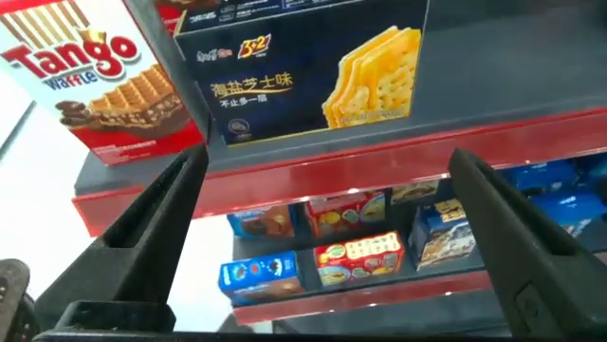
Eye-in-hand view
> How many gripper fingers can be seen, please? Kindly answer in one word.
Two
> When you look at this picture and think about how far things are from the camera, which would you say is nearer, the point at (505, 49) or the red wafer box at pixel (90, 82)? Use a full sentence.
When the point at (505, 49) and the red wafer box at pixel (90, 82) are compared by distance to the camera, the closer is the red wafer box at pixel (90, 82).
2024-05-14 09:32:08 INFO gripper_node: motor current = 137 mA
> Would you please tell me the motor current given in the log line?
The motor current is 137 mA.
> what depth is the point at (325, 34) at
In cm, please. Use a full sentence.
The camera's distance to the point at (325, 34) comes out to 15.9 centimetres.
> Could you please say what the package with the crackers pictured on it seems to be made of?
It seems to be made of thin printed cardboard.
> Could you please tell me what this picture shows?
A gripper with two dark fingers is in front of shelves with red edges, which hold colourful packages of snacks such as waffles and crackers.
